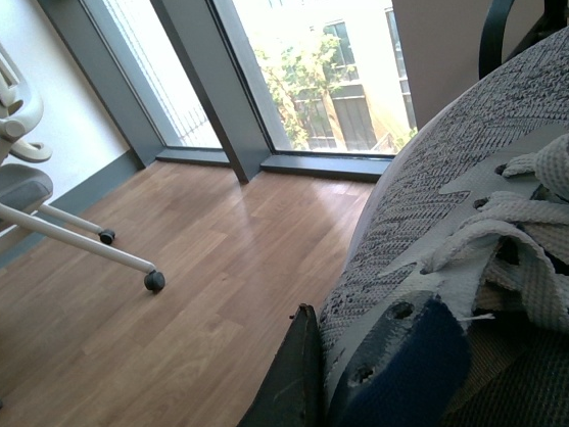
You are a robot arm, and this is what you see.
How far does the spot at x=185, y=247 lie from the point of view of this shot?
a) 93.1 cm b) 65.1 cm c) 190.1 cm d) 133.0 cm
d)
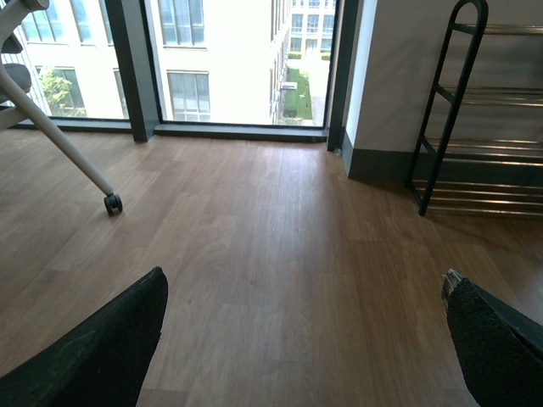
How far does the caster at x=113, y=203 lie from the point of view of this shot?
a) 99.0 cm b) 41.0 cm c) 63.7 cm
a)
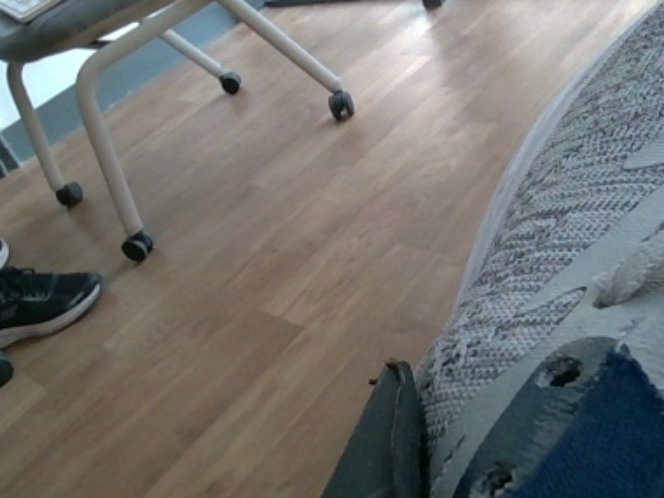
How far does the shoe at x=636, y=137 lie from the point of view of this shot?
a) 6.2 cm b) 12.4 cm
b)
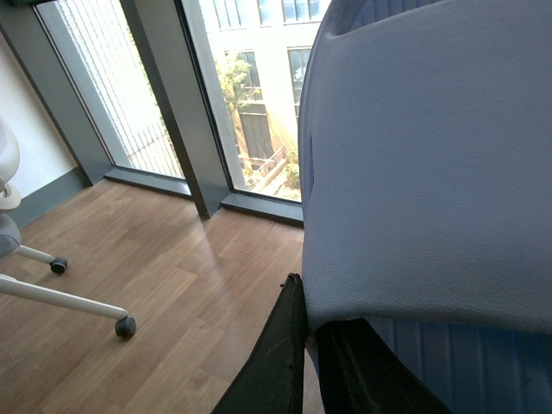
How far does the spot at x=370, y=229 lie from the point of view of this shot?
a) 7.2 cm b) 3.3 cm
a)
